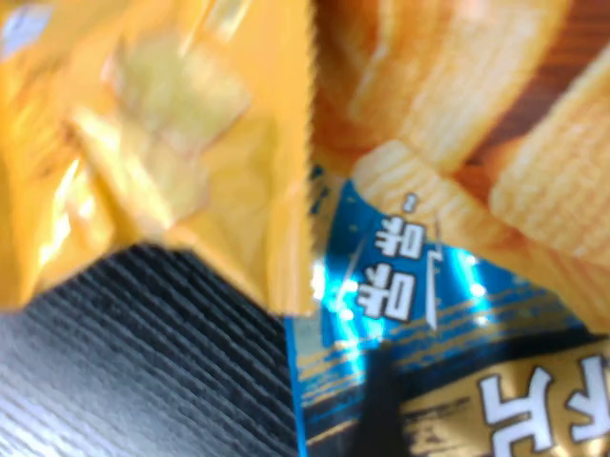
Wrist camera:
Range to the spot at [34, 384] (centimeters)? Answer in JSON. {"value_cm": 15.9}
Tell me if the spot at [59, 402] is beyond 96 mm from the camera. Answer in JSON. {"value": true}
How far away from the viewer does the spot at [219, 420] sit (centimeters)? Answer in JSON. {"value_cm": 16.5}
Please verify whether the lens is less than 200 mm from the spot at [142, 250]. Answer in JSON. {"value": true}
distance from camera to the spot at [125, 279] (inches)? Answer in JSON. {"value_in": 6.2}
